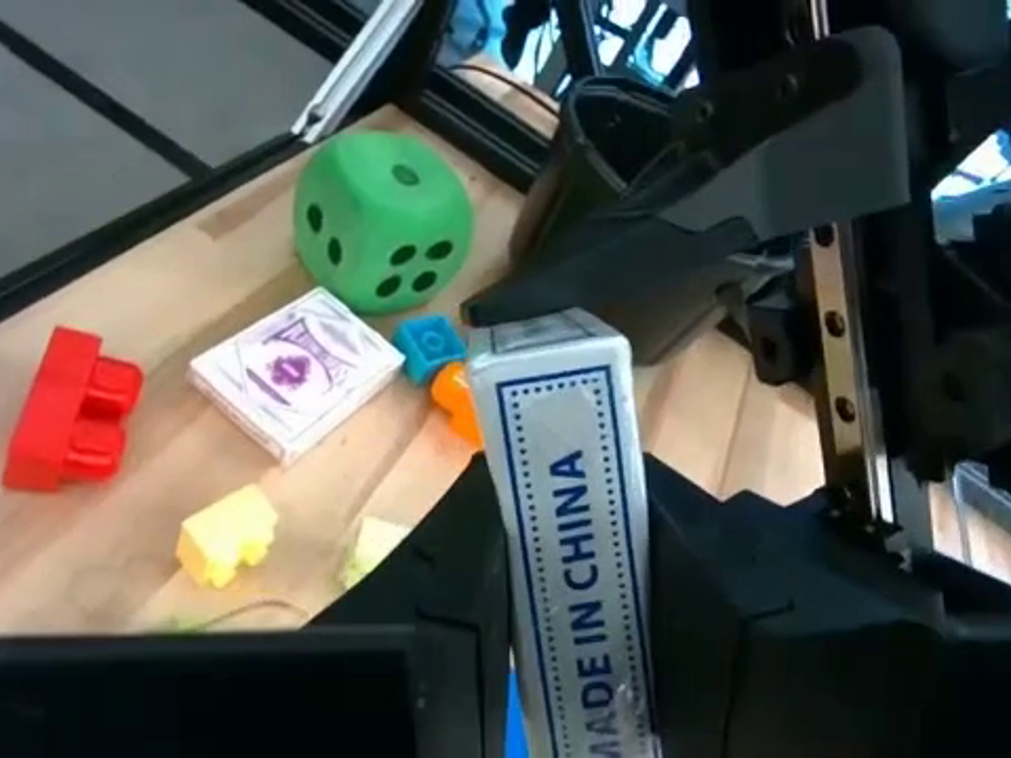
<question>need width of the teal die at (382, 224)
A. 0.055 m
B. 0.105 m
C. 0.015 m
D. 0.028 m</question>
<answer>B</answer>
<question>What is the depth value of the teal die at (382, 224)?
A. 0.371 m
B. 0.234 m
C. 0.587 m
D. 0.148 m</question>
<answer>A</answer>
